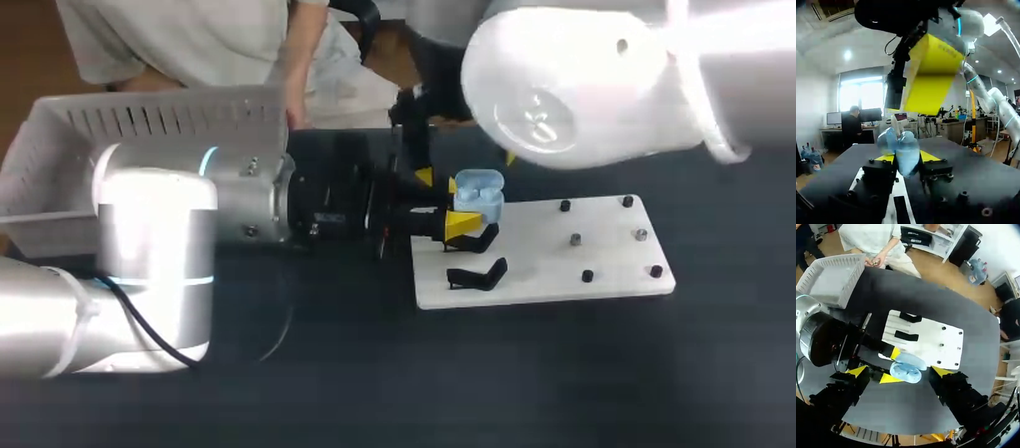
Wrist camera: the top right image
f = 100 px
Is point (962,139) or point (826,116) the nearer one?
point (962,139)
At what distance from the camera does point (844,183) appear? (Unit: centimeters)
19
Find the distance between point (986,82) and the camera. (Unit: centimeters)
317
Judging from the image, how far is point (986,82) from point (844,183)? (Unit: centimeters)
494
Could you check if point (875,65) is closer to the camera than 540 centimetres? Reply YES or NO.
YES.
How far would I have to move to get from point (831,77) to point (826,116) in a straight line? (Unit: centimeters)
137
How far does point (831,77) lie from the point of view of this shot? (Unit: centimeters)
251
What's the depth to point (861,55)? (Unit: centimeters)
206
